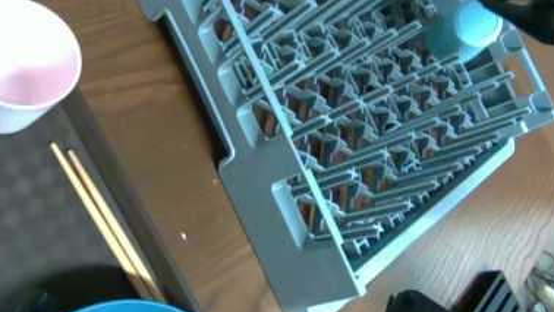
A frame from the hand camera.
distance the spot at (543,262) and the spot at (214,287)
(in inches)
94.4
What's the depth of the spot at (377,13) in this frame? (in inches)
25.9
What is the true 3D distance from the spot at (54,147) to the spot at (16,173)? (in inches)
1.4
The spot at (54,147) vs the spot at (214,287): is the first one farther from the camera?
no
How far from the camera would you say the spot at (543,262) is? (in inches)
94.1
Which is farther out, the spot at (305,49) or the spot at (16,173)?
spot at (305,49)
